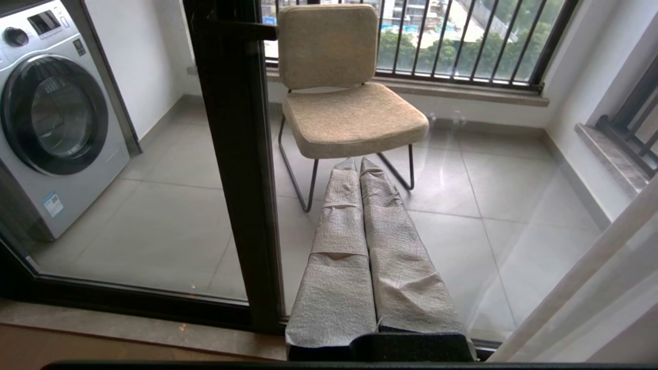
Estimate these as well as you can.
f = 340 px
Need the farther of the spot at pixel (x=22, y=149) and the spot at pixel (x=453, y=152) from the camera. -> the spot at pixel (x=453, y=152)
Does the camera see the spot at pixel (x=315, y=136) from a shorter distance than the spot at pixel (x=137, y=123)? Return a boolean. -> true
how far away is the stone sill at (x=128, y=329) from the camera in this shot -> roughly 1.13m
